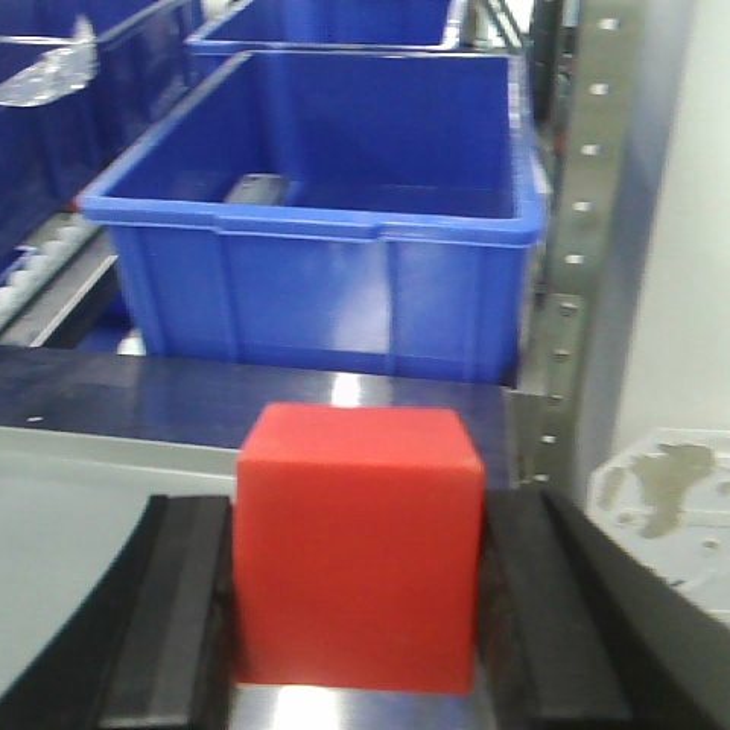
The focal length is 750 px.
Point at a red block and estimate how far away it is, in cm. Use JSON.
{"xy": [358, 508], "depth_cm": 10.1}
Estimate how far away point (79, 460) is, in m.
0.489
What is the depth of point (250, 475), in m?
0.101
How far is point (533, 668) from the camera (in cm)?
7.9
